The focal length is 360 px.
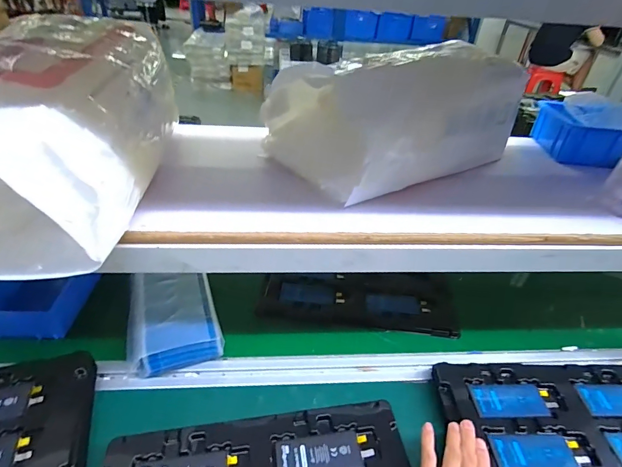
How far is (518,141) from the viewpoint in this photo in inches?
25.43

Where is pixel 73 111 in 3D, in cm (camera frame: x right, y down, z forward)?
(-21.6, -11.1, 32.9)

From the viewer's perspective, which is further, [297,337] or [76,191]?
[297,337]

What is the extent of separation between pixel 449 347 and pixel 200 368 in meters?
0.379

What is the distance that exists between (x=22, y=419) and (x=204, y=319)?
0.735ft

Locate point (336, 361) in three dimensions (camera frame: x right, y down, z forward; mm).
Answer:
(39, 190, 538)

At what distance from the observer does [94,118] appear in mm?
344

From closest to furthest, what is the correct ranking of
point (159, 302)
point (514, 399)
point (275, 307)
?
point (514, 399)
point (159, 302)
point (275, 307)

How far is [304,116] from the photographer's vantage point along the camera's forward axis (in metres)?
0.519

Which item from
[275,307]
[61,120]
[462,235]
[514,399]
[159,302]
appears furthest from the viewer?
[275,307]

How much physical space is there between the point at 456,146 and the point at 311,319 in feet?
1.101

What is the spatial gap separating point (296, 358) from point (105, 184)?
0.351m

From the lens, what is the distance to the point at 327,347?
0.561m

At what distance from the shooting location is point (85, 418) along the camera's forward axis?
43.2 centimetres

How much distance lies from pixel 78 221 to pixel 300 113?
1.082 feet

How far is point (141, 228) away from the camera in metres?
0.382

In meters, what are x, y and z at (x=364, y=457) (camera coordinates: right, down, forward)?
(0.061, 0.258, 0.416)

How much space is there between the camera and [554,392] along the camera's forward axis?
0.479 metres

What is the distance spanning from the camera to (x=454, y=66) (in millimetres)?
424

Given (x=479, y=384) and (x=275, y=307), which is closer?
(x=479, y=384)

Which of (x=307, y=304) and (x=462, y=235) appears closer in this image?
(x=462, y=235)

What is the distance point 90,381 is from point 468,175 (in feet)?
1.902

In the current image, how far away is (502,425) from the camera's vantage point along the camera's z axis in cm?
44.3
